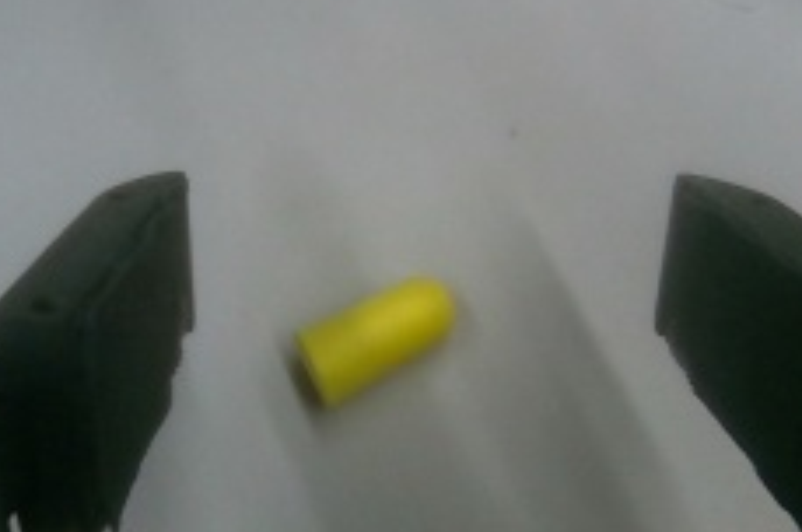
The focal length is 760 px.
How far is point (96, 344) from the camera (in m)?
0.066
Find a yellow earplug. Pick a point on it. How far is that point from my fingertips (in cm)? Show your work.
Where the fingertips would meet: at (416, 212), depth ≈ 11.2 cm
Yellow earplug: at (369, 337), depth ≈ 11.1 cm
Forward = object depth - fingertip depth = 11.1 - 11.2 = -0.1 cm
Right of the fingertips ≈ -0.7 cm
Down from the fingertips ≈ 1.8 cm
Total distance = √(forward² + right² + down²) = √((-0.1)² + (-0.7)² + 1.8²) = 1.9 cm
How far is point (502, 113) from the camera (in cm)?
14.0
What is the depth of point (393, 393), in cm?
11.9
